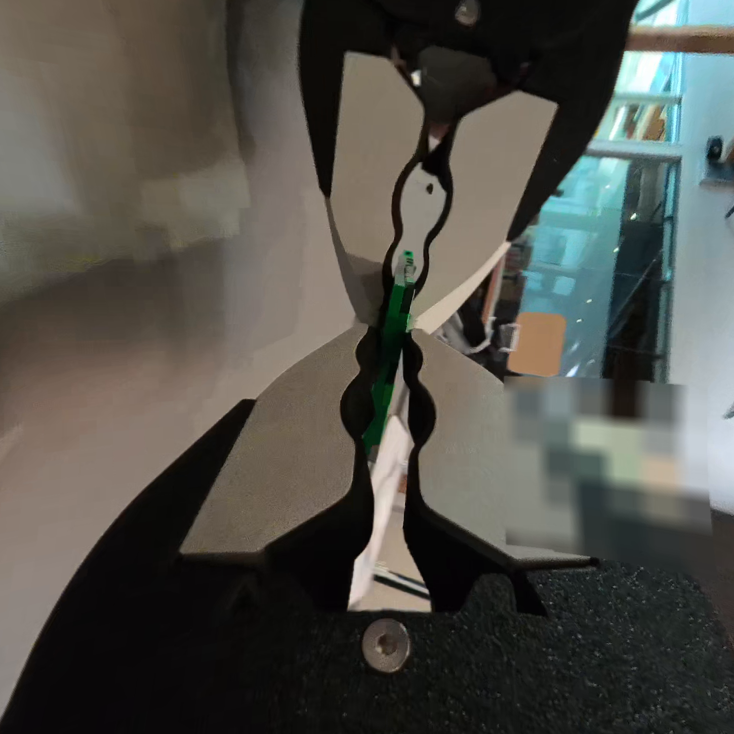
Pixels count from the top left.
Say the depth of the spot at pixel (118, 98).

Roughly 11.7 centimeters

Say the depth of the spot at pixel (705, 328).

Roughly 389.2 centimeters

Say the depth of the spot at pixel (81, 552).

Roughly 13.9 centimeters

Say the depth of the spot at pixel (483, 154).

Roughly 12.0 centimeters

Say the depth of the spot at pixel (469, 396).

Roughly 9.4 centimeters

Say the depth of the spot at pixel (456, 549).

Roughly 6.6 centimeters

